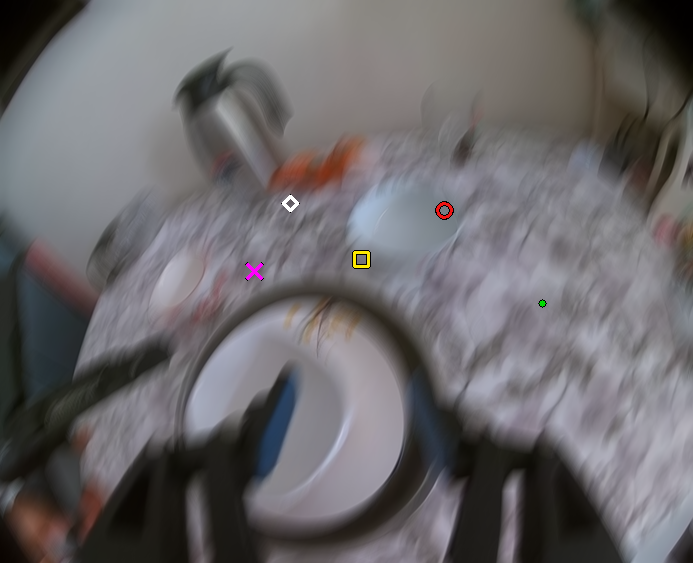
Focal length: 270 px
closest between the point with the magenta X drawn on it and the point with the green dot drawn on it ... the point with the green dot drawn on it
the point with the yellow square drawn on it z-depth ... 0.31 meters
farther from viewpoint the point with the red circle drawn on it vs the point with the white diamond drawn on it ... the point with the white diamond drawn on it
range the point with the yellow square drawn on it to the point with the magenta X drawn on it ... 0.15 meters
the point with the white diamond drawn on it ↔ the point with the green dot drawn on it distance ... 0.38 meters
